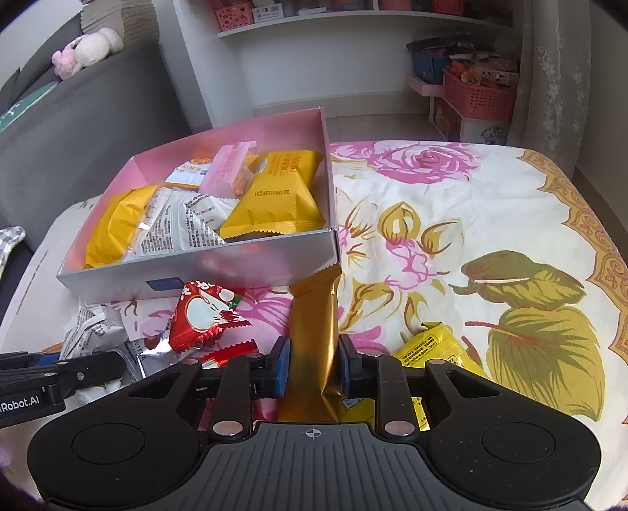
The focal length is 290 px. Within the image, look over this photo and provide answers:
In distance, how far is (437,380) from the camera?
7.5 centimetres

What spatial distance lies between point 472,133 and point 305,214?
77.9 cm

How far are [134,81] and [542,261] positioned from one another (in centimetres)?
99.3

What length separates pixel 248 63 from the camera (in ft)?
2.82

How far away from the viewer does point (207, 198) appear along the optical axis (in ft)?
0.66

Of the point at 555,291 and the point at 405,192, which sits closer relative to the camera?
the point at 555,291

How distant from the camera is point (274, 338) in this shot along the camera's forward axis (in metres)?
0.17

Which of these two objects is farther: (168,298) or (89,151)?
(89,151)

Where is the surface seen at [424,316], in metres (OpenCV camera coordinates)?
(0.067, 0.027, 0.170)

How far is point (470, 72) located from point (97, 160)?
0.96 m

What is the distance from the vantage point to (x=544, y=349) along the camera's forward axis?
5.49 inches

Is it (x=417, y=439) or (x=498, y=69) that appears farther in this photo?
(x=498, y=69)

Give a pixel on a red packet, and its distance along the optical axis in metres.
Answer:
(206, 320), 0.148 metres

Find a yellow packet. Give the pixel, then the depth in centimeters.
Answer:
(433,347), 13.9 centimeters

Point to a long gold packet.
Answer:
[316,326]

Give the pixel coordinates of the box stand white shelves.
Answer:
(314, 23)

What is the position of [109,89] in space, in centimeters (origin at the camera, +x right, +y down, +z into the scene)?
(-53.7, -47.7, 51.1)

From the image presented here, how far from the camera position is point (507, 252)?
0.19 meters

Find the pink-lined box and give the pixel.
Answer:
(196, 275)

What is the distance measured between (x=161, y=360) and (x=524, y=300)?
0.776ft

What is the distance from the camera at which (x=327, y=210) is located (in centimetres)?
19.0

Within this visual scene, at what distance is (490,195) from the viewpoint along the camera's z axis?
228 millimetres
